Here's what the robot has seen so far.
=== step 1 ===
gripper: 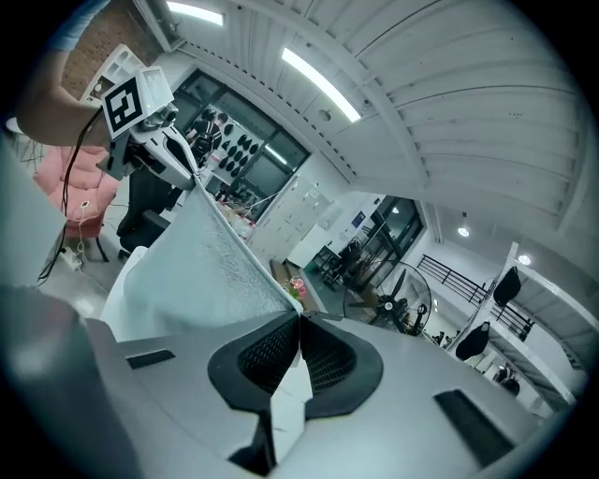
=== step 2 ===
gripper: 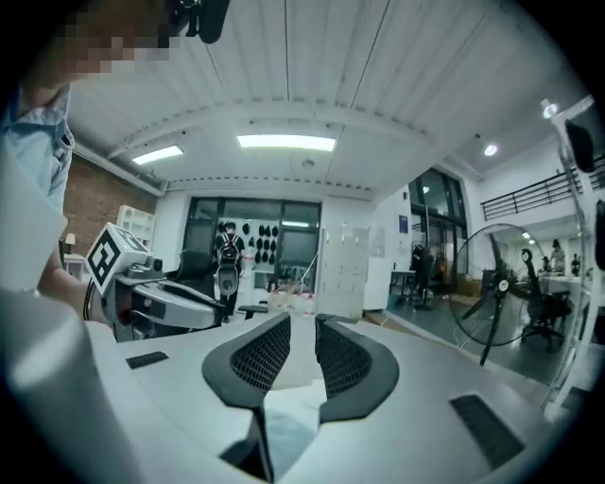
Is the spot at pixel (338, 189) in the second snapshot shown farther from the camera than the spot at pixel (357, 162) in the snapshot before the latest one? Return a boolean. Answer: true
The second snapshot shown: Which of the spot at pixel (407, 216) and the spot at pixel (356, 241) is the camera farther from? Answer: the spot at pixel (407, 216)
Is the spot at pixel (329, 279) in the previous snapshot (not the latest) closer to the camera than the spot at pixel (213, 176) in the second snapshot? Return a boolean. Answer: false
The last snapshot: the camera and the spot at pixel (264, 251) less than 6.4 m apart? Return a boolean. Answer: true
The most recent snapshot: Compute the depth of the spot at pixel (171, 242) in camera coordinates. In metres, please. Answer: approx. 2.84 m
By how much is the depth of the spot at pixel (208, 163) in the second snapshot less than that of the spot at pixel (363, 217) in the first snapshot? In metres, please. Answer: 1.54 m
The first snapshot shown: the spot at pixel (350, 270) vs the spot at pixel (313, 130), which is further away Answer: the spot at pixel (350, 270)
